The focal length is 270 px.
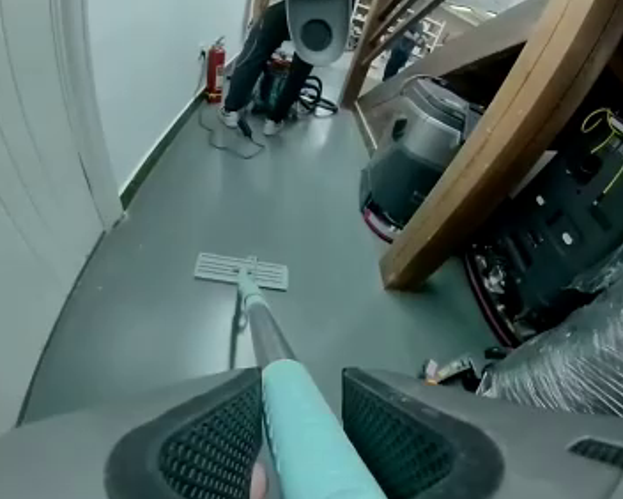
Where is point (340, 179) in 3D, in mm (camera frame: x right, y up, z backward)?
(215, 512, -1912)

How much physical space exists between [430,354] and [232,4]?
10.605 feet

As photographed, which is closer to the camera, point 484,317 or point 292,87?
point 484,317

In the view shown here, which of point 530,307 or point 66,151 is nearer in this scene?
point 66,151

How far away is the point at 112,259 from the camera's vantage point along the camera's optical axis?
1044mm

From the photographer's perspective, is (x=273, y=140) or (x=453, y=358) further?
(x=273, y=140)

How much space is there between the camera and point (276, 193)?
1.63 meters

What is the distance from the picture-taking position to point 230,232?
1337 millimetres

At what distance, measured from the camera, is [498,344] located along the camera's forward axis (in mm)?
1322

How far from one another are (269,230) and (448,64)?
1.41m

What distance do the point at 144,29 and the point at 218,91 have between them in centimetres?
132.6

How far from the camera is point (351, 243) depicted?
4.995 feet

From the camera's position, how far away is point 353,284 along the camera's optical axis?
1.34m

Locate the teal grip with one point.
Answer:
(305, 482)

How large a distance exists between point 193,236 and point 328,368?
0.88 m

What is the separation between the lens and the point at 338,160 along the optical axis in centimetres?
209.1

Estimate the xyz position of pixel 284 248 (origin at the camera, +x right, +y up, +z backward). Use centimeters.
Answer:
(-14.1, 0.4, -136.8)

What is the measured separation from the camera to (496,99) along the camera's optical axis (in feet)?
2.43
